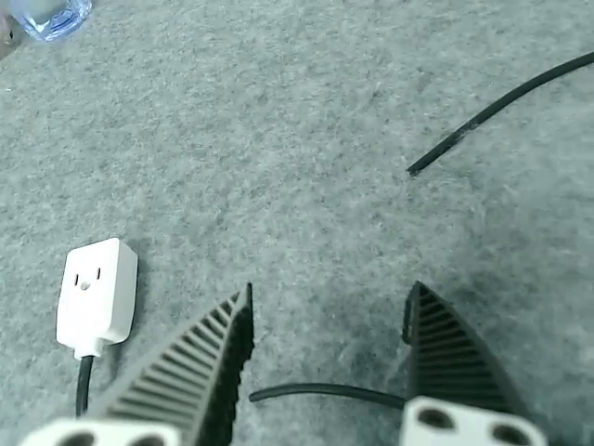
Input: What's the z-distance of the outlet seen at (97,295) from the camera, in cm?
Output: Around 17.4 cm.
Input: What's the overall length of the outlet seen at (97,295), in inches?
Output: I'd say 1.9 in.
